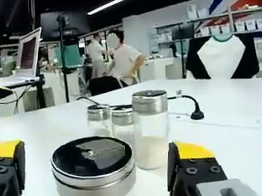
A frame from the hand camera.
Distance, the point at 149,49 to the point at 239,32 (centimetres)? 274 cm
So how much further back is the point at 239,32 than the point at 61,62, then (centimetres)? 193 cm
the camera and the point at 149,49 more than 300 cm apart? yes
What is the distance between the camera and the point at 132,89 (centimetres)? 97 cm
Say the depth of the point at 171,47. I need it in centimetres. 494 cm
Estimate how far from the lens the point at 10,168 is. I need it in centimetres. 6 cm
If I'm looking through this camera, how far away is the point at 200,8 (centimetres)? 464 cm
